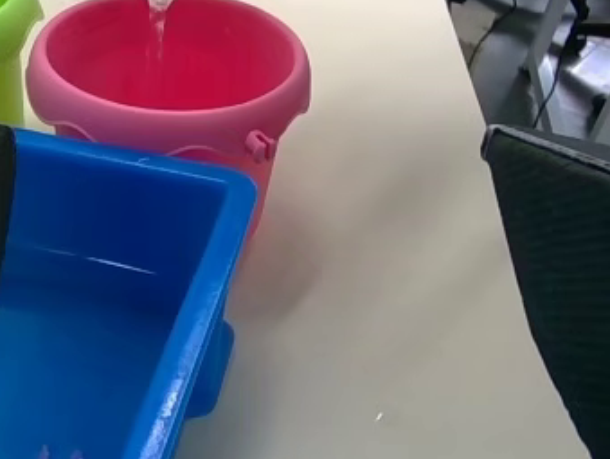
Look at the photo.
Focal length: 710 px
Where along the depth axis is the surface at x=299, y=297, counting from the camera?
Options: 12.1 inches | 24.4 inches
12.1 inches
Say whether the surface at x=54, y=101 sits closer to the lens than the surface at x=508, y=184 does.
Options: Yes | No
No
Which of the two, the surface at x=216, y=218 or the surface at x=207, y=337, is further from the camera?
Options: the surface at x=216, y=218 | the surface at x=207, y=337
the surface at x=216, y=218
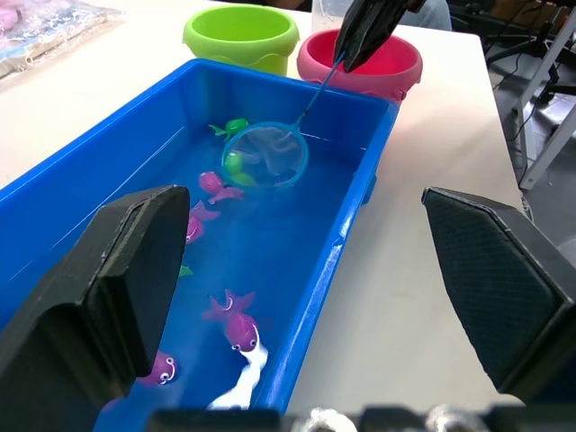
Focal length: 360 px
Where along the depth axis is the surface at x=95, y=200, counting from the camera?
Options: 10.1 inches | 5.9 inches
10.1 inches
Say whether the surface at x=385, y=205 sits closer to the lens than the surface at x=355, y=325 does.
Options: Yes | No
No
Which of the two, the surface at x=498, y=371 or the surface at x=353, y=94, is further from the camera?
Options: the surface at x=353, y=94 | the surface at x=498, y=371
the surface at x=353, y=94
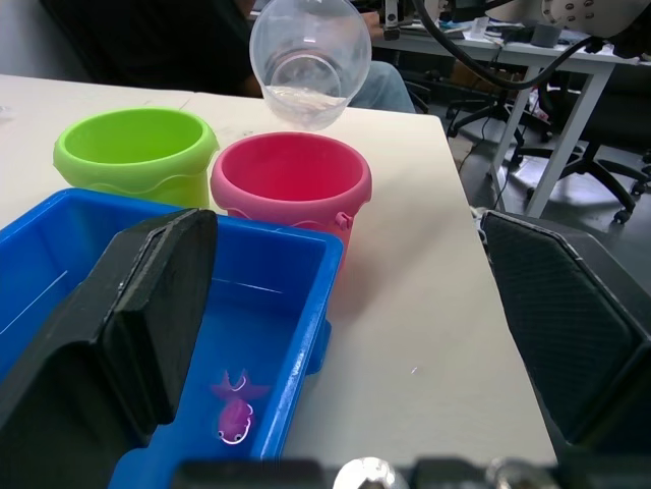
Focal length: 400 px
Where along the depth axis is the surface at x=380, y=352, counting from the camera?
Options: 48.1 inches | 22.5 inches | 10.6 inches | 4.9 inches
10.6 inches
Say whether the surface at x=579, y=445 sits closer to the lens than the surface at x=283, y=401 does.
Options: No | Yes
Yes
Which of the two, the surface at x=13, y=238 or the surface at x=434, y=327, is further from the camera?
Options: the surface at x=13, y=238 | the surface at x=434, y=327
the surface at x=434, y=327
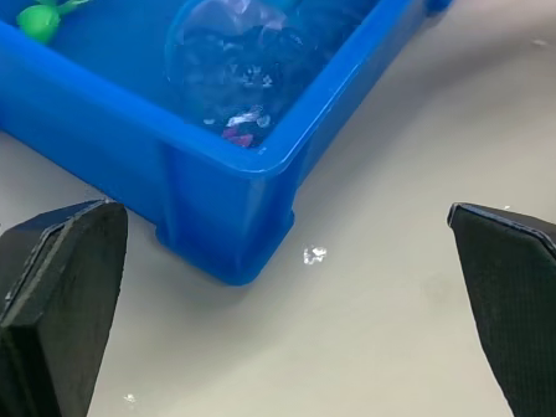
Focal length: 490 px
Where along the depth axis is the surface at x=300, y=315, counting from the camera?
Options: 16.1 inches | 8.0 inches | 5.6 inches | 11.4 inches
8.0 inches
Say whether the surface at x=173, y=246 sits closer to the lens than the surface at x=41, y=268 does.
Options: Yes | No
No
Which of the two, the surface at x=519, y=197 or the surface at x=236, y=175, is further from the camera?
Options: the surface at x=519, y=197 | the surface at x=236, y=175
the surface at x=519, y=197
